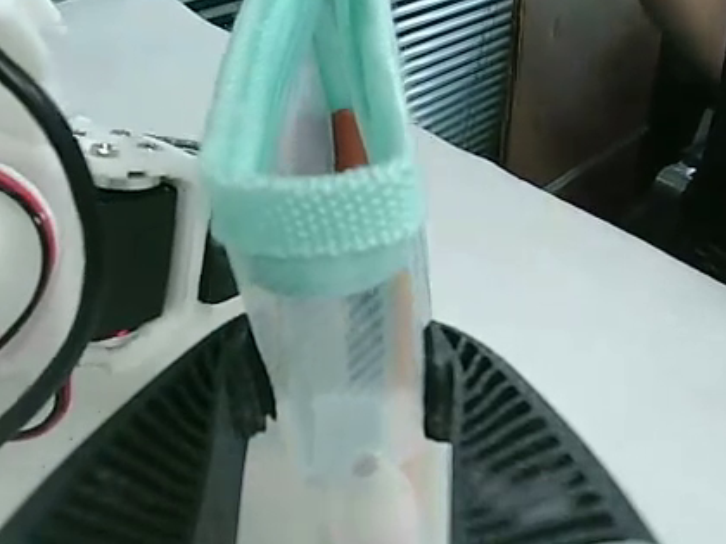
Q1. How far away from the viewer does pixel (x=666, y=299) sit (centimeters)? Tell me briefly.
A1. Approximately 35.2 cm.

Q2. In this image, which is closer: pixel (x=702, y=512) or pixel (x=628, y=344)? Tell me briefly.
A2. Pixel (x=702, y=512), I think.

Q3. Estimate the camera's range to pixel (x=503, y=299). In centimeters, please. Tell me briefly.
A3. Looks like 34.4 cm.

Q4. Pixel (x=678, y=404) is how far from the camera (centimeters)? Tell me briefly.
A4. Looks like 31.2 cm.

